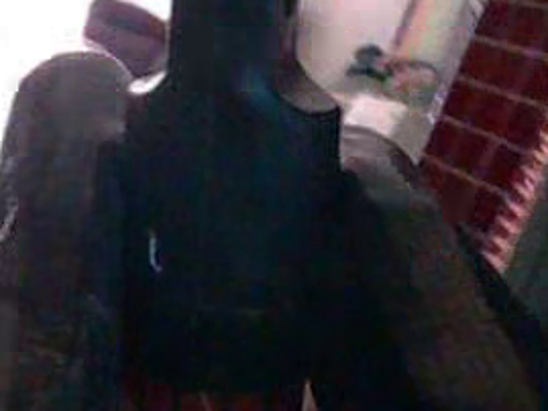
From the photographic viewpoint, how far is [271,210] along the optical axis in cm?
7.9

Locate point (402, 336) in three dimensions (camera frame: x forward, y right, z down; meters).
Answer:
(0.069, 0.010, 0.010)

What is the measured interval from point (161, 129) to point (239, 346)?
23mm

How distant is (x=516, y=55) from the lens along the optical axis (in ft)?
3.13

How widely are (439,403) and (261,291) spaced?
0.02m

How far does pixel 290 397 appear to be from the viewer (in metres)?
0.09

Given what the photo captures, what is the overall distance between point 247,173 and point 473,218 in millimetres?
909

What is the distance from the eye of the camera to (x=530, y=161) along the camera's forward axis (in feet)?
3.02

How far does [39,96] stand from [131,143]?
0.038 ft

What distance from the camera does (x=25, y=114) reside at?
8.1cm

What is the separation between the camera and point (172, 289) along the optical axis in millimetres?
81

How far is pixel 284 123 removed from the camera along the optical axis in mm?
76

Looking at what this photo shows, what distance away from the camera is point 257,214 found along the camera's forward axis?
0.258 ft

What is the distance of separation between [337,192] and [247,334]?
0.65 inches

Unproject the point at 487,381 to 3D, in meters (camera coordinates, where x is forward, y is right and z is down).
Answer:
(0.065, 0.015, 0.013)

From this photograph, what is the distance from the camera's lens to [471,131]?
0.98 metres

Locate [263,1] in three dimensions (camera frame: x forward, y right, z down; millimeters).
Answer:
(74, -1, -18)
